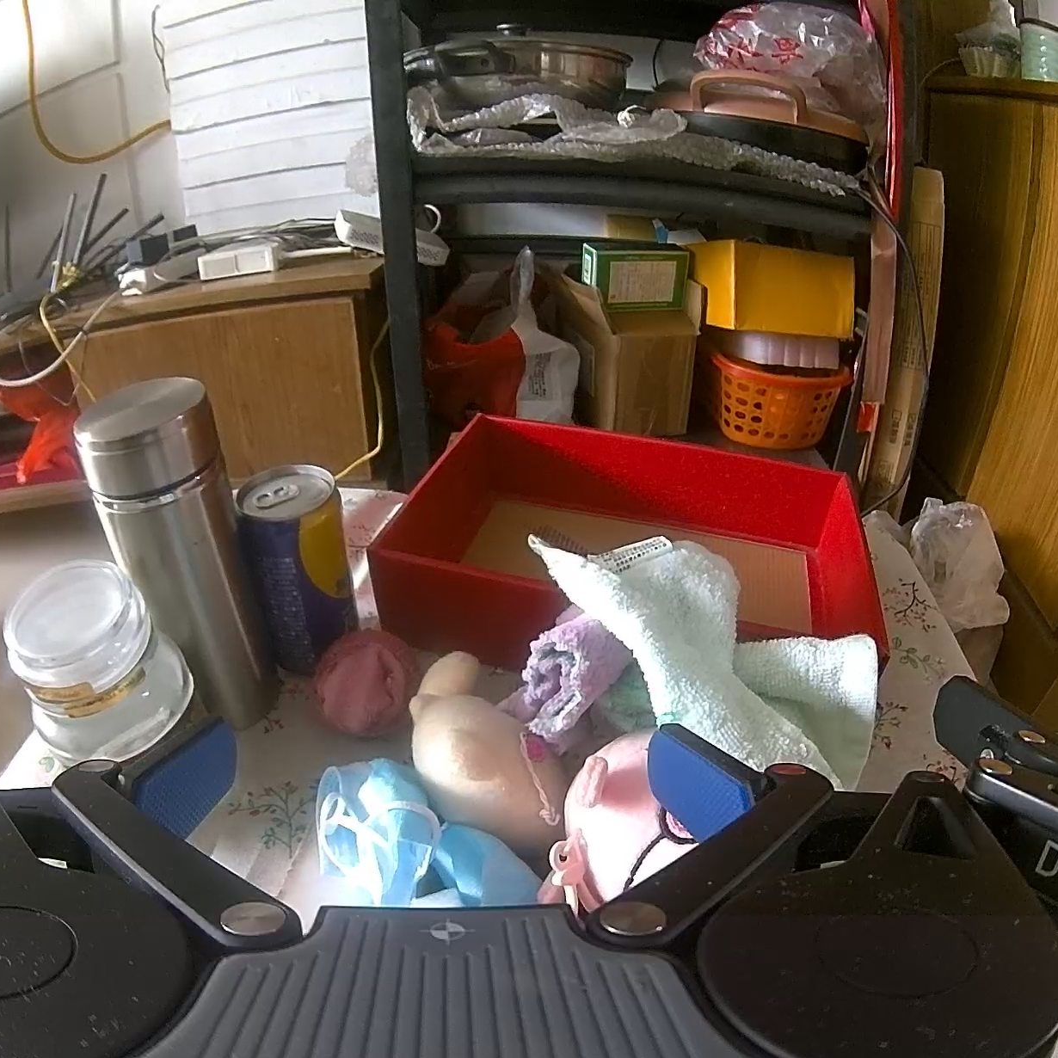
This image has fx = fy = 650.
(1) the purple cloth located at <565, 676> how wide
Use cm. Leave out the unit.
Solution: 2.9
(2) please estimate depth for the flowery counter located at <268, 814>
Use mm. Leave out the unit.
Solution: 298
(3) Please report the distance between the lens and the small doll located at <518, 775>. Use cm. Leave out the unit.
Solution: 22.8
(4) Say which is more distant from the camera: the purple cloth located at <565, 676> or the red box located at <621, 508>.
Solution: red box
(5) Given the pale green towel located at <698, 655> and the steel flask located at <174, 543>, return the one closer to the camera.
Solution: pale green towel
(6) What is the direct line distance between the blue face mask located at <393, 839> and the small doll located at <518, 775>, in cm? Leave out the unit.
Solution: 5.4
